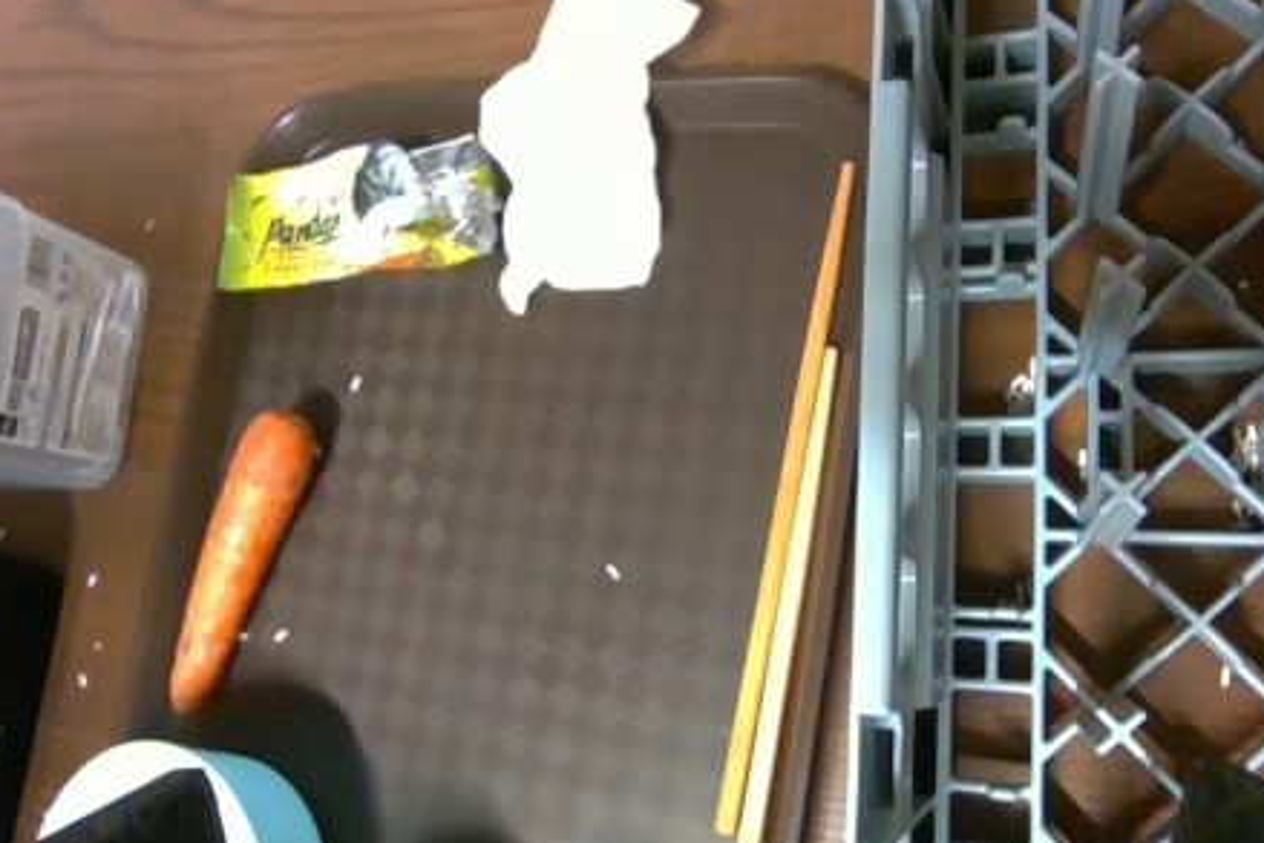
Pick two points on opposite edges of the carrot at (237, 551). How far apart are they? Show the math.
Actual span ≈ 13.5 cm
Edge pixels: (176, 705), (292, 414)
Apparent span = sqrt((292 - 176)^2 + (705 - 414)^2) = 313 px
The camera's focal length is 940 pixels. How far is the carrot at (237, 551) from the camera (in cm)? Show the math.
Depth = focal length * actual span / apparent span = 940 * 13.5 / 313 = 40.5 cm
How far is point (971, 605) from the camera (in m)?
0.30
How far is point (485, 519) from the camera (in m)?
0.37
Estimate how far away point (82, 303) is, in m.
0.41
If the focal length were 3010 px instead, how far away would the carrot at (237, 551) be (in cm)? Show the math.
Depth = focal length * actual span / apparent span = 3010 * 13.5 / 313 = 129.8 cm
